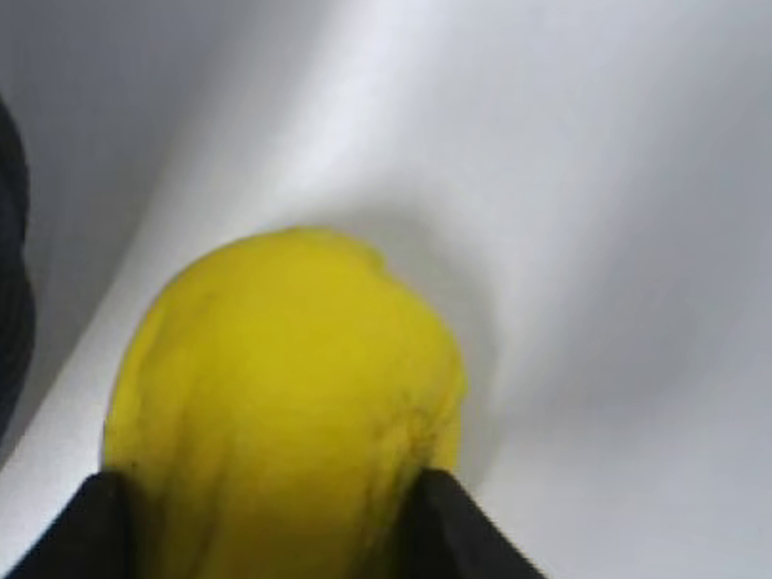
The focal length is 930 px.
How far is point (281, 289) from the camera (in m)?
0.115
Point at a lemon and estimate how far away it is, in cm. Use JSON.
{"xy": [278, 492], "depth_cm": 10.7}
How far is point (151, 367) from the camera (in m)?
0.117
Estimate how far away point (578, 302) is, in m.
0.144
